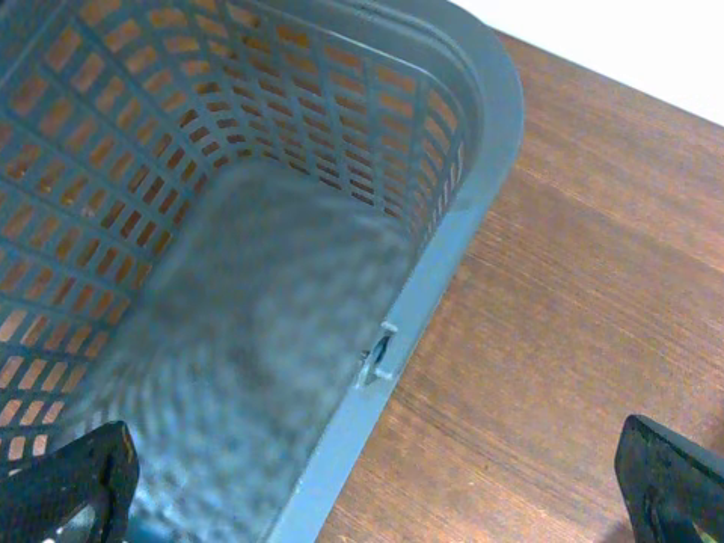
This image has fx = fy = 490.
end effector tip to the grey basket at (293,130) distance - 0.365 m.
